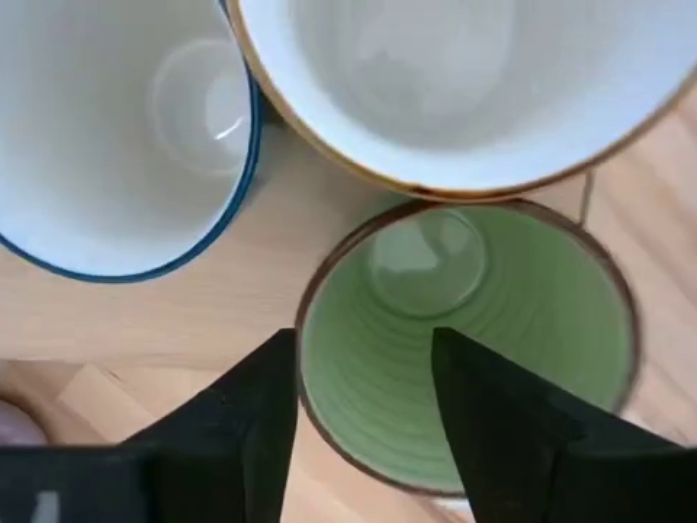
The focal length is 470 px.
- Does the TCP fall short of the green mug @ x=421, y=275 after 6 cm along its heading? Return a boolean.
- True
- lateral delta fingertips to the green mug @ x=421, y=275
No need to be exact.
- Best guess: 3 cm right.
